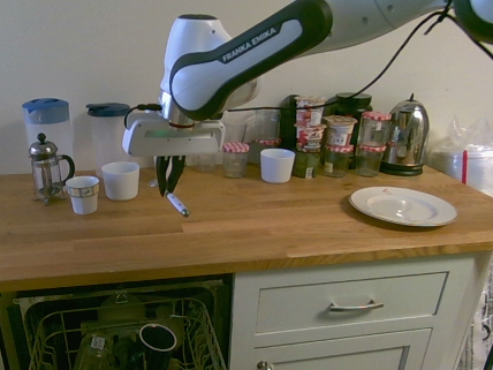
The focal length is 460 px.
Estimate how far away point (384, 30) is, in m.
0.599
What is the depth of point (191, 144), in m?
0.892
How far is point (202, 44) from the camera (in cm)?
75.5
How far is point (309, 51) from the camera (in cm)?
61.1
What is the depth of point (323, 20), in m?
0.577
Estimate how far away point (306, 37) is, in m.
0.589
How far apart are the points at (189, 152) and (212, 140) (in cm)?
5.2
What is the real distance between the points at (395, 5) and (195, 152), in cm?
43.5
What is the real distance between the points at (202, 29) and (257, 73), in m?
0.168
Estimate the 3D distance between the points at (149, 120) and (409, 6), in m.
0.435
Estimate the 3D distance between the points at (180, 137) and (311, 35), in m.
0.341
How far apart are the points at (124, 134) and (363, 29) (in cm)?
43.3
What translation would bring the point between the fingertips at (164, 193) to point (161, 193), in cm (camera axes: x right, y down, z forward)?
-0.4, 0.1, -1.7
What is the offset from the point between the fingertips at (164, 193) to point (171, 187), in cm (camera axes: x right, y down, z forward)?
1.5, -1.1, -1.7
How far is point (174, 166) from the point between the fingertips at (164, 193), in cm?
7.0
